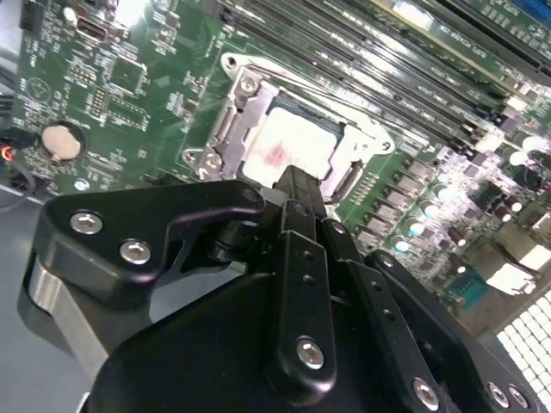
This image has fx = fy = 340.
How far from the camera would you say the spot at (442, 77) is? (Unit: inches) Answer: 6.8 in.
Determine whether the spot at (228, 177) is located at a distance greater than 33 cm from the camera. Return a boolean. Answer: False
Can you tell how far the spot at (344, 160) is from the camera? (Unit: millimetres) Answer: 188 mm.
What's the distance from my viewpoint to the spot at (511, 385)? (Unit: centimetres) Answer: 8.3 cm.
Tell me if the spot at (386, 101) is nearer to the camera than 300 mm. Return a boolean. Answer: True
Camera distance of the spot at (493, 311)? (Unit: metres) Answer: 0.218 m.
